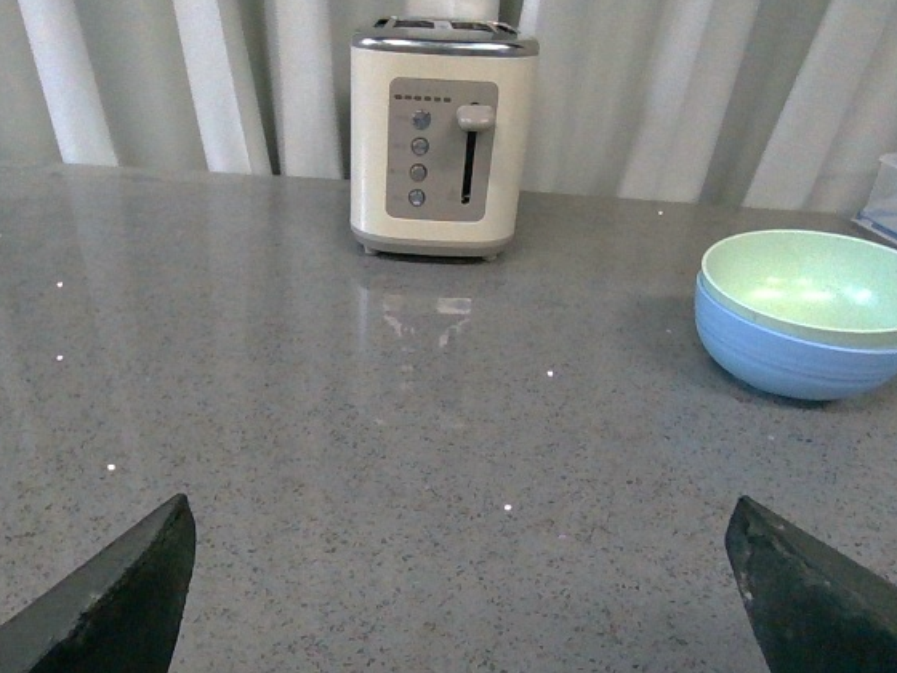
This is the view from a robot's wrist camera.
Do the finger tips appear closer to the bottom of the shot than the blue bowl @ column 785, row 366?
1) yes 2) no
1
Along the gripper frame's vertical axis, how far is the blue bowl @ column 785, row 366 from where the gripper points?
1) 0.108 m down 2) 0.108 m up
1
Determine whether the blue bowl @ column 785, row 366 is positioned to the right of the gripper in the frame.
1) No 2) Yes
2
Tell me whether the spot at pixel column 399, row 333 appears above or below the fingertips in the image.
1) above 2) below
1
